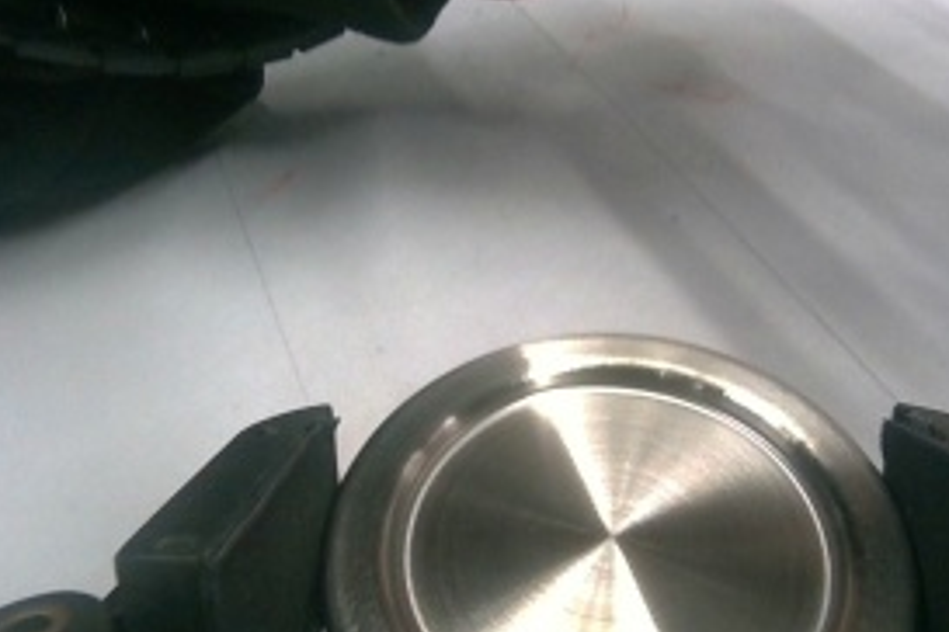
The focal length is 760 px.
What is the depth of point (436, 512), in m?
0.08
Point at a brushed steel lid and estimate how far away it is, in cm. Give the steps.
Position in the image: (620, 592)
Edge pixels: (328, 579), (909, 579)
Size in the image = 909 − 328 = 581 px
Real size ≈ 6.0 cm
Distance = focal length × real size / size in the image = 760 × 6.0 / 581 = 7.8 cm
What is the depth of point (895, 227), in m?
0.15
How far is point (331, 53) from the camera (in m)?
0.20
